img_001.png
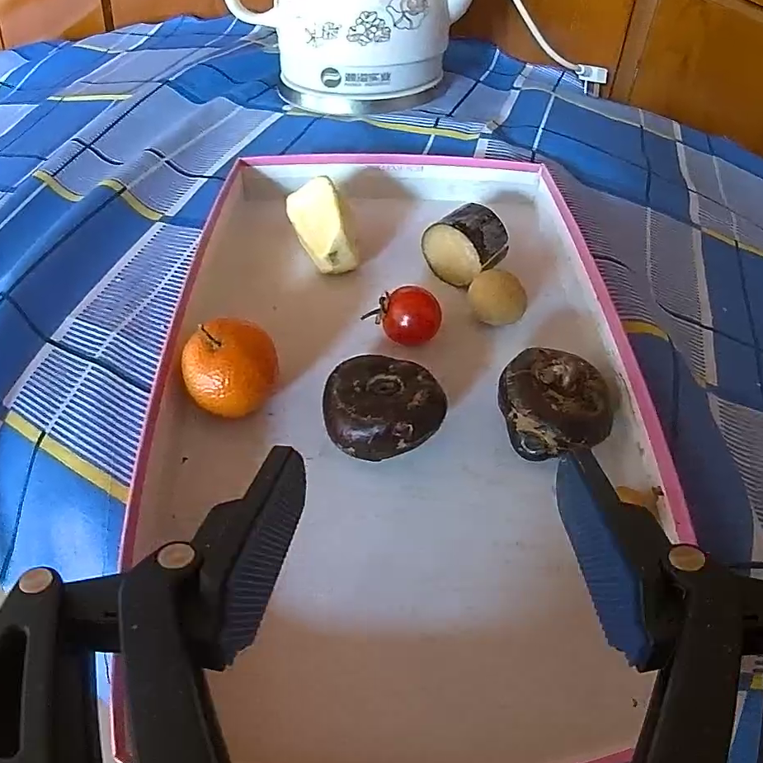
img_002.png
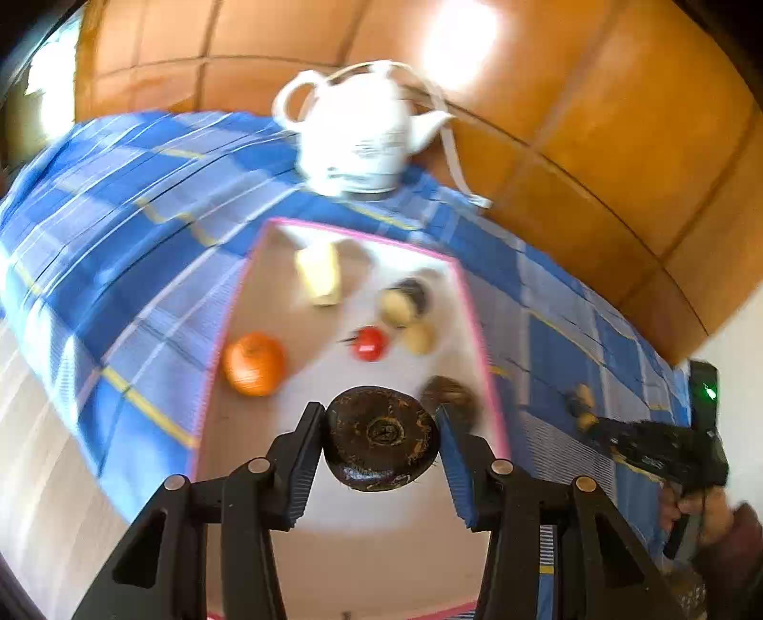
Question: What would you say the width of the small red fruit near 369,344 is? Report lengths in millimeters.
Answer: Looks like 25 mm.

